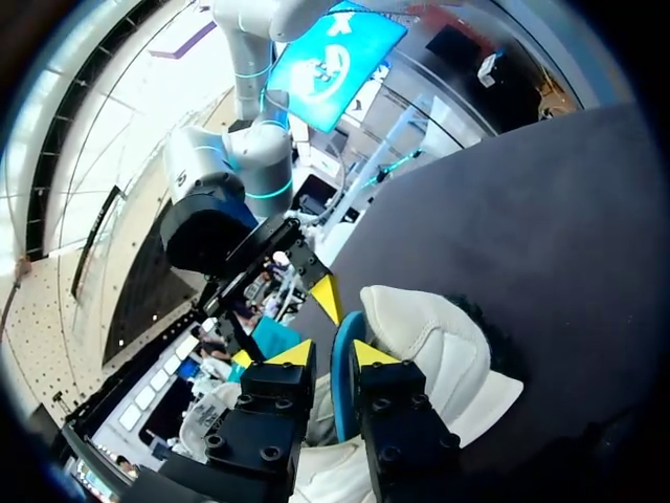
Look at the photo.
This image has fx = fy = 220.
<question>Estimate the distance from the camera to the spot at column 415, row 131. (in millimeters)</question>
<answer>2542 millimeters</answer>
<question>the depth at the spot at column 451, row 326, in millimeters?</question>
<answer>100 millimeters</answer>
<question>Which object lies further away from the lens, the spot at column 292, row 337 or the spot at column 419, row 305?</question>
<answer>the spot at column 292, row 337</answer>
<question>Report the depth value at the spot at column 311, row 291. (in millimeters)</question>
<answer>176 millimeters</answer>
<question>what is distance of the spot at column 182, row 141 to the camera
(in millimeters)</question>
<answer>234 millimeters</answer>
